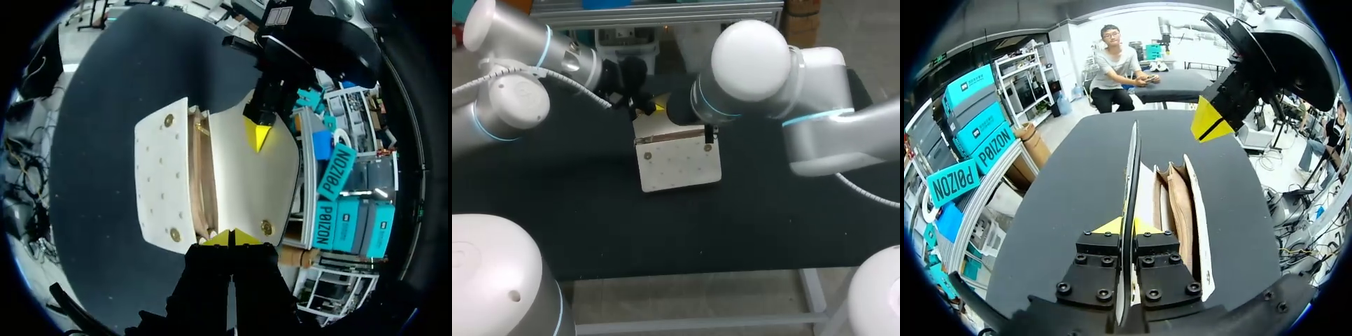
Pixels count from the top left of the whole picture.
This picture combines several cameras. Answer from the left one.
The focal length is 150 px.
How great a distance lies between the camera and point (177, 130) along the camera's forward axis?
0.167 metres

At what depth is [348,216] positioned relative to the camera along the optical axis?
0.696 metres

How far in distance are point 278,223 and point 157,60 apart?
0.403 m

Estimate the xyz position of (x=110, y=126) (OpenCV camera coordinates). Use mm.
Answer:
(-221, -85, 192)

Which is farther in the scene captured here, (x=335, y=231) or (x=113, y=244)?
(x=335, y=231)

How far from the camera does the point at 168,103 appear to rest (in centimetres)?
27.0

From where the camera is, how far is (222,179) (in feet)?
0.669

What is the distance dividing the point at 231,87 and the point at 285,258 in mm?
1142

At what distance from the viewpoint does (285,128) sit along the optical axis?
12.9 centimetres

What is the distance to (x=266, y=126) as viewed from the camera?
140mm

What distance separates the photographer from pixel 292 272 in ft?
7.616

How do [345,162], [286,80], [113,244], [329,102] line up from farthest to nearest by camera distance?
[329,102], [345,162], [113,244], [286,80]

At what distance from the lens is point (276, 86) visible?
0.117 metres

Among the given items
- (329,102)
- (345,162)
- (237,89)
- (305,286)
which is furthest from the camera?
(305,286)

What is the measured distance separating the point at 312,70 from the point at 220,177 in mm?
174

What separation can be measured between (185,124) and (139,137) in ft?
0.360

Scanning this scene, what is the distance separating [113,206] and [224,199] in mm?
198

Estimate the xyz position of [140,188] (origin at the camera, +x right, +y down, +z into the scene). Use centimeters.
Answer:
(-15.0, 2.3, 21.0)

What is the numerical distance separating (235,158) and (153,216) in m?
0.149

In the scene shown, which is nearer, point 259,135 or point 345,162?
point 259,135

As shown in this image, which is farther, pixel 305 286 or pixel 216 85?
pixel 305 286

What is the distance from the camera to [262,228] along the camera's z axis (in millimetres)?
157

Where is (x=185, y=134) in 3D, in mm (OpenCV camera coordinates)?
(-54, -46, 163)
